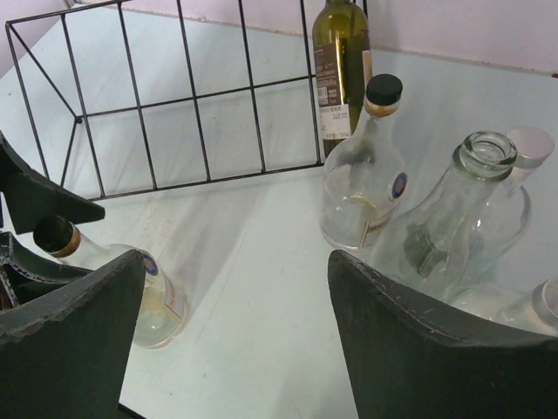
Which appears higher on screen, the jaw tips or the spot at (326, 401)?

The jaw tips

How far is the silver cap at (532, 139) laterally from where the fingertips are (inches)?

Right by 9.1 in

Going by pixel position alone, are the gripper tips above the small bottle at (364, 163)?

No

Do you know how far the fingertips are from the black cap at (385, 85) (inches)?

Approx. 9.3 in

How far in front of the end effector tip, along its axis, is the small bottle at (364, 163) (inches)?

Approx. 7.7 in

